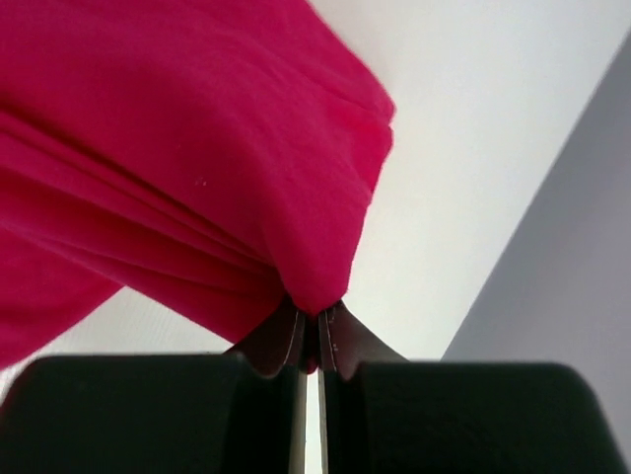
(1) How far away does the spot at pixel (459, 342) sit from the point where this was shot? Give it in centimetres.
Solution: It's roughly 36.4 cm from the lens.
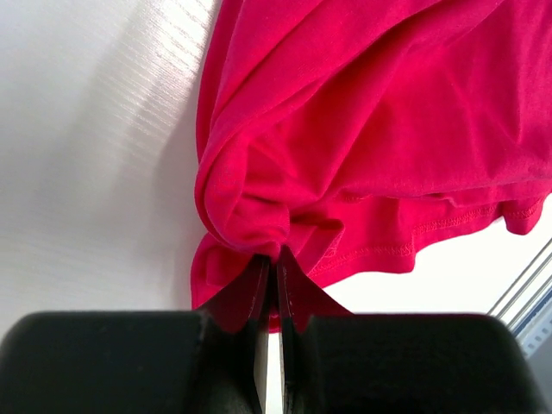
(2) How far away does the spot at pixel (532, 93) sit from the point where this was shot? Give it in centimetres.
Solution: It's roughly 18.0 cm from the lens.
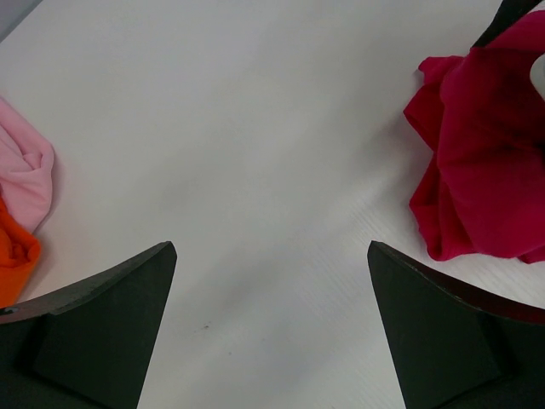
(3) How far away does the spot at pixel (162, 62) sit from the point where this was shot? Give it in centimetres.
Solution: It's roughly 36.2 cm from the lens.
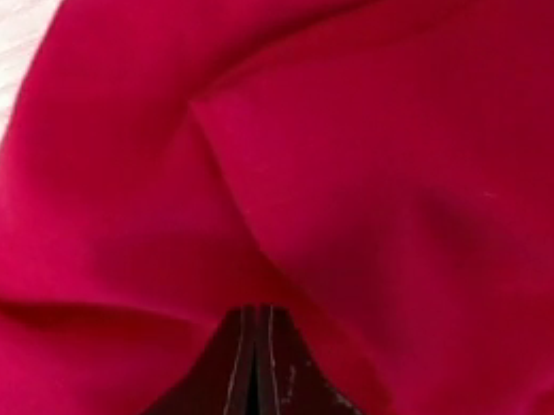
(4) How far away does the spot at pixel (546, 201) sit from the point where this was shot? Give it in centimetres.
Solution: It's roughly 14.7 cm from the lens.
